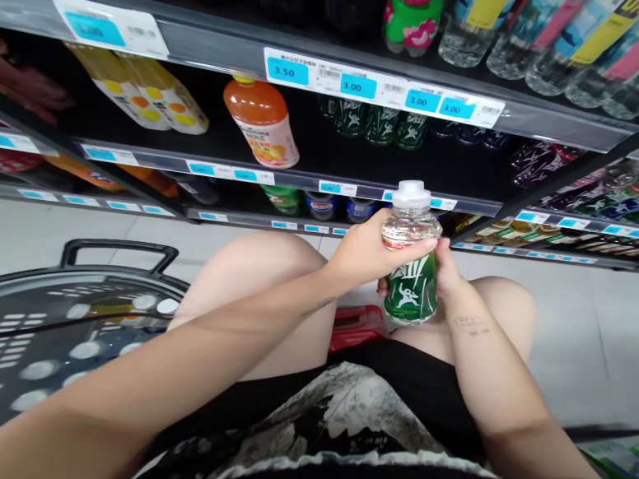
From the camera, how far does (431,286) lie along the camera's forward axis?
0.296 m

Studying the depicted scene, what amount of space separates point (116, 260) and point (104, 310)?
0.344m

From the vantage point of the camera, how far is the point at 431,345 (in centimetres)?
34.7

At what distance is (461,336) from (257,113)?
0.506m

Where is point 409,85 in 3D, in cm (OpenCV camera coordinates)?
(10.0, -23.2, 28.0)

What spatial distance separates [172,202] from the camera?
0.933 m

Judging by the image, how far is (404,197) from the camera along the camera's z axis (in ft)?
0.815

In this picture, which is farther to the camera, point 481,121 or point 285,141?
point 285,141

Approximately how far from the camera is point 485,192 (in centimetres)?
112.8

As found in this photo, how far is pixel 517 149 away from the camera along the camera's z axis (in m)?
0.528

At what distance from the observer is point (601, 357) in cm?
76.6

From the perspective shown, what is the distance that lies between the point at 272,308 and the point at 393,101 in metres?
0.328

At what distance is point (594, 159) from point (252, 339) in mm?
540

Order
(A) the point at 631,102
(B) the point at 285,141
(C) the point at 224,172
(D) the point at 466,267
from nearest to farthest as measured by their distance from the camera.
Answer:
(A) the point at 631,102
(B) the point at 285,141
(C) the point at 224,172
(D) the point at 466,267

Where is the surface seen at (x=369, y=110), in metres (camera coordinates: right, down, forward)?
(0.100, -0.341, 0.516)

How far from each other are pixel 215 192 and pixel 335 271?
710mm

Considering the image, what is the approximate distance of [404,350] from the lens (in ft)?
1.419

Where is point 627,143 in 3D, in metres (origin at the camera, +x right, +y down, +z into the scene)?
(0.409, -0.175, 0.246)

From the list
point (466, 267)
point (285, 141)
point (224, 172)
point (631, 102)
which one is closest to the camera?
point (631, 102)

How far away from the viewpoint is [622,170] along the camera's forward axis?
0.342m

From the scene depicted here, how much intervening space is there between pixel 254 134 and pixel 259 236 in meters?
0.255

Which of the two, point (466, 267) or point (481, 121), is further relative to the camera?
point (466, 267)

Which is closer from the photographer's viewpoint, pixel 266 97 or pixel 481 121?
pixel 481 121
